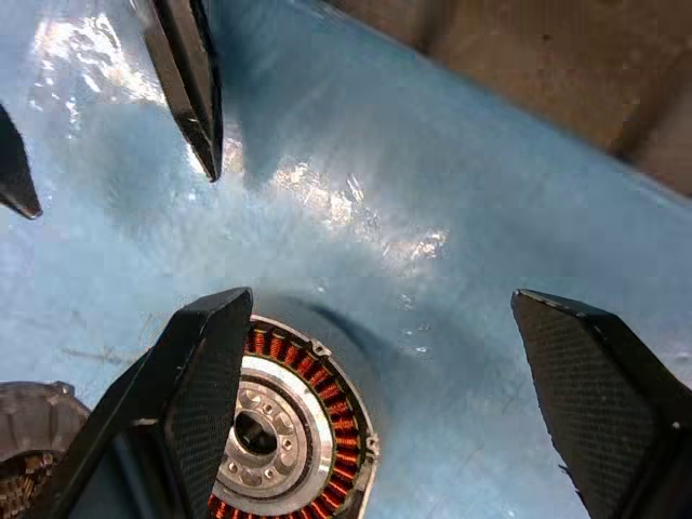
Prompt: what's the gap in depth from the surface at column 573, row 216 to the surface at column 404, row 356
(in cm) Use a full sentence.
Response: The additional distance from the camera to the surface at column 404, row 356, beyond the surface at column 573, row 216, is 2.2 centimetres.

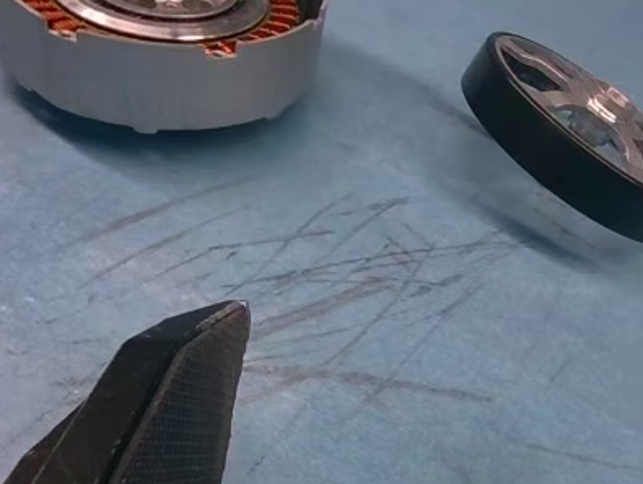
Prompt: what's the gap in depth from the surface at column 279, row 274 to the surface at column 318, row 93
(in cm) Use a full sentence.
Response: The additional distance from the camera to the surface at column 318, row 93, beyond the surface at column 279, row 274, is 6.3 centimetres.

